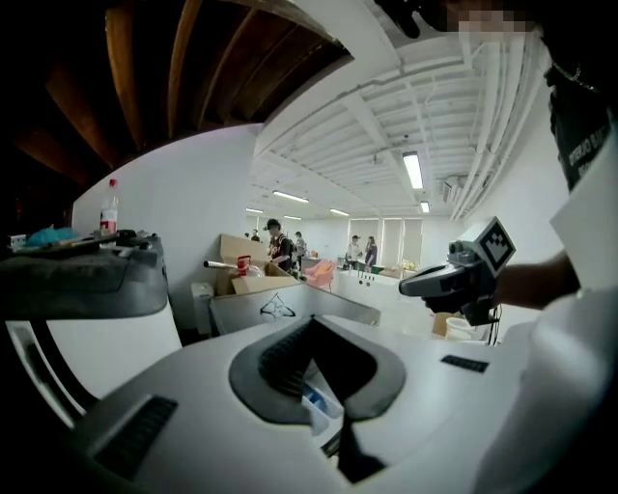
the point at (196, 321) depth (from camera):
128 cm
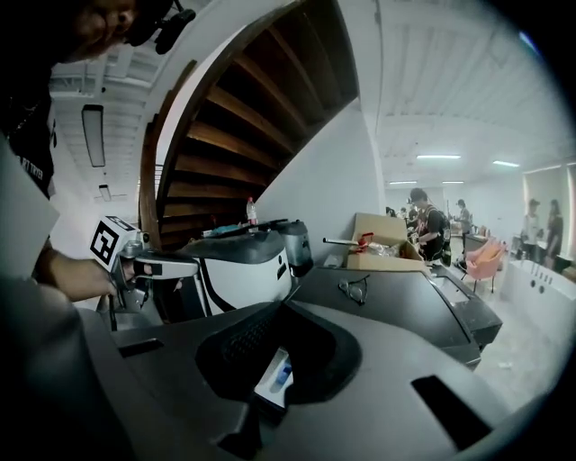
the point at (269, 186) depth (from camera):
189 cm
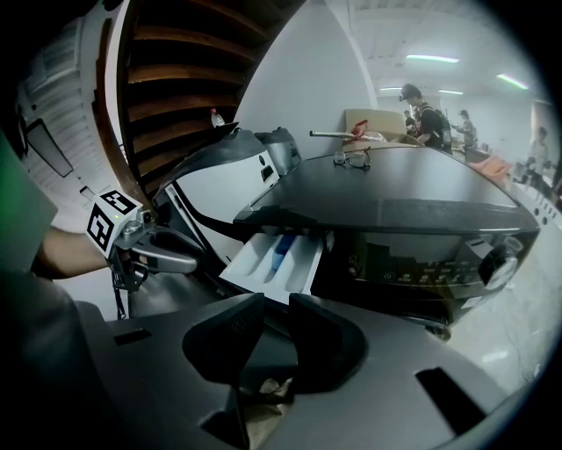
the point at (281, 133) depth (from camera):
103 cm
